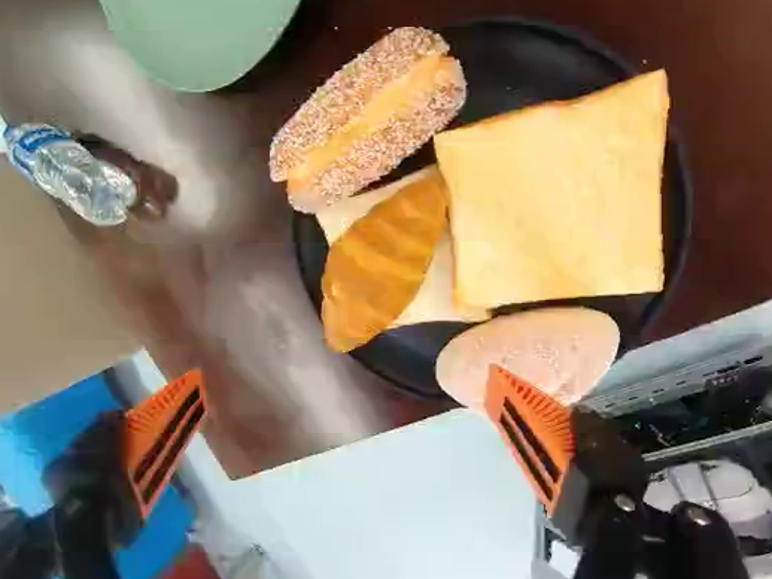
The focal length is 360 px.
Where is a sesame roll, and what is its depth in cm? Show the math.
Position in the image: (367, 118)
Opposite edges: (286, 184), (449, 53)
Span in the image = sqrt((449 - 286)**2 + (184 - 53)**2) = 209 px
Actual span ~ 11.9 cm
Depth = focal length * actual span / span in the image = 360 * 11.9 / 209 = 20.5 cm
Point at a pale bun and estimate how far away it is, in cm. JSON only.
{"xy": [531, 349], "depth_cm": 19.7}
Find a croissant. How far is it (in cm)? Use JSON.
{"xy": [382, 258], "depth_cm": 22.0}
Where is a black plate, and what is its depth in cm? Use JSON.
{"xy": [495, 66], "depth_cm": 20.8}
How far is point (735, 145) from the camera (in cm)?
17.4
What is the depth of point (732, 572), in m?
0.083
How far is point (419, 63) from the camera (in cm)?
18.5
